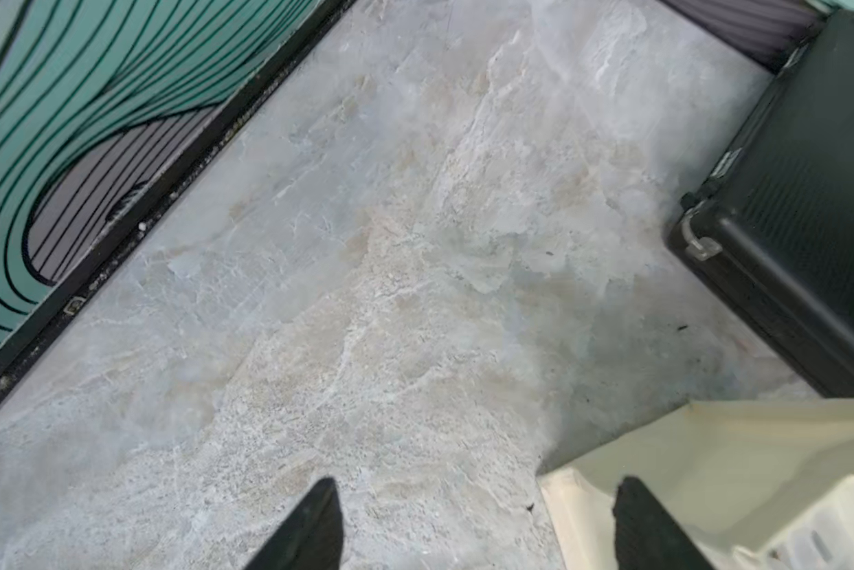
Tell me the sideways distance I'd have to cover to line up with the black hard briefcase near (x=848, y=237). 26.4 cm right
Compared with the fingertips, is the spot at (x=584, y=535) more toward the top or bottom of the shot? bottom
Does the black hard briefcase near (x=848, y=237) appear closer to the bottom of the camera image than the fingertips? no
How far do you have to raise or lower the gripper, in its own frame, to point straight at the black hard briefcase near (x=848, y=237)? 6.4 cm down
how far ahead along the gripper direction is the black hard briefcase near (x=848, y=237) 22.8 cm
